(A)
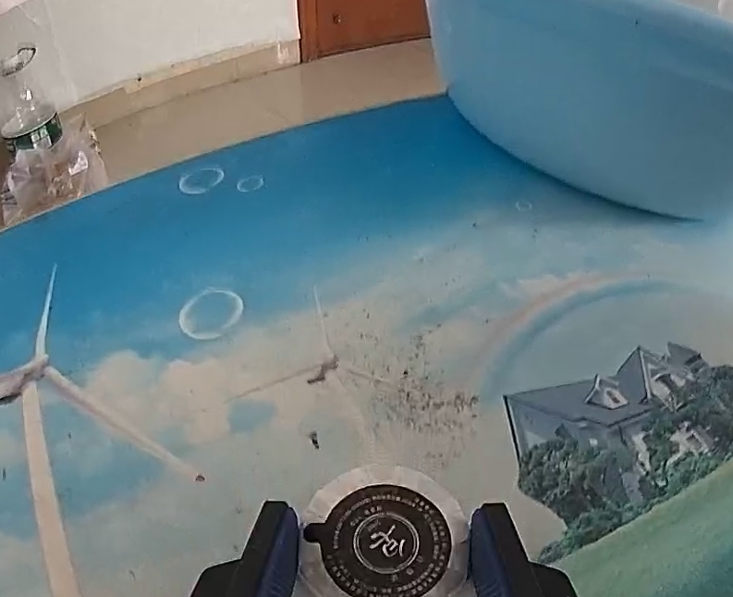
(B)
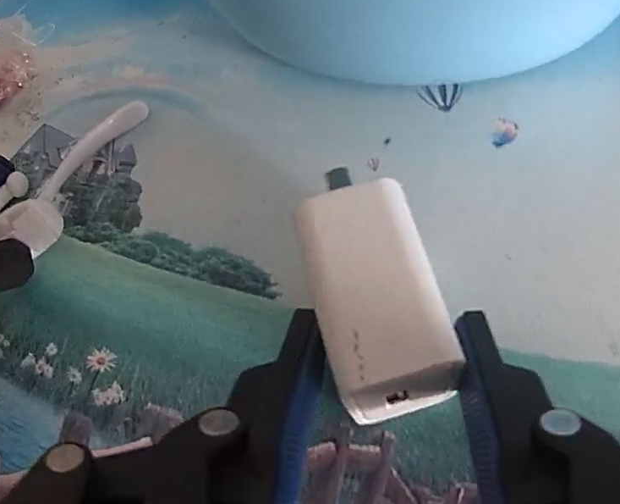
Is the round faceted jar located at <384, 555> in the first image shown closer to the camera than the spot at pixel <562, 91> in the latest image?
yes
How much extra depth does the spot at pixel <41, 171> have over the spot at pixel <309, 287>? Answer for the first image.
roughly 951mm
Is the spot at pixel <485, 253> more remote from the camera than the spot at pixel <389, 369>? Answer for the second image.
yes
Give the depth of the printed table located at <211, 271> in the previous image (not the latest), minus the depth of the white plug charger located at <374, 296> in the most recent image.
67mm
